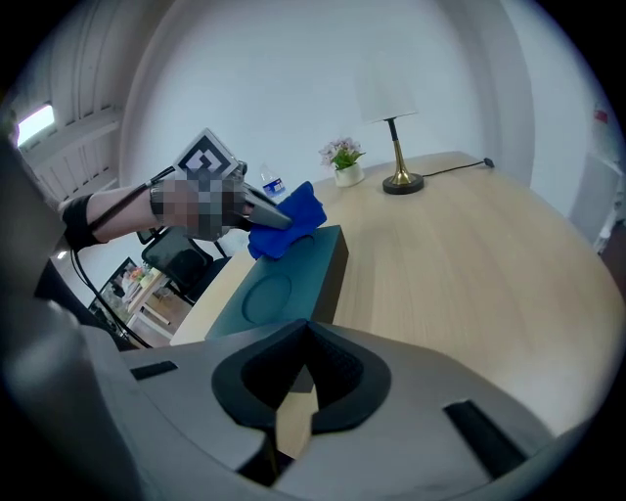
Q: In this image, which is closer: pixel column 407, row 304 or the cloth located at column 306, row 206?
A: pixel column 407, row 304
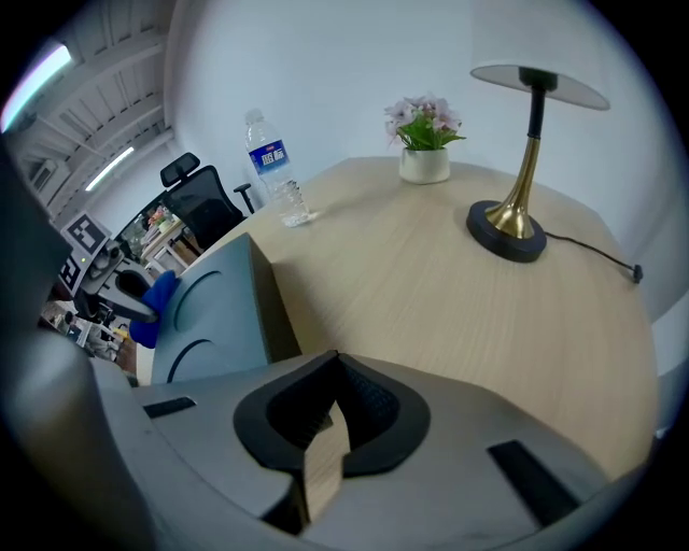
Q: In this image, which is closer: pixel column 252, row 349 or the tray located at column 210, row 318?
A: pixel column 252, row 349
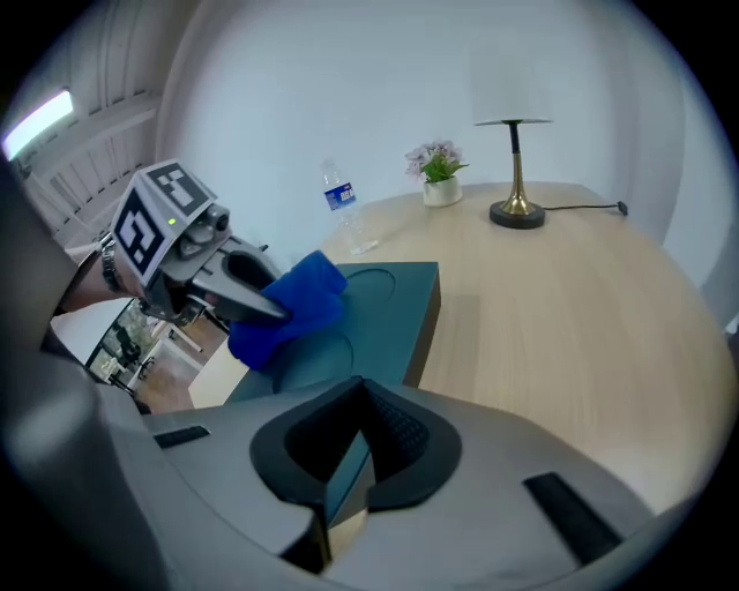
Q: In this image, which is closer: pixel column 507, row 196 or the dark teal flat rectangular tray located at column 387, row 306?
A: the dark teal flat rectangular tray located at column 387, row 306
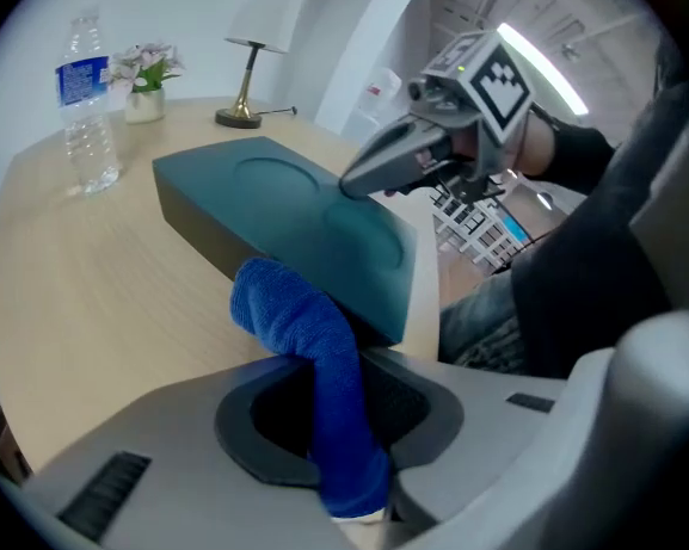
Q: In this image, which is closer: the rolled blue cloth located at column 320, row 356 or pixel column 364, row 279?
A: the rolled blue cloth located at column 320, row 356
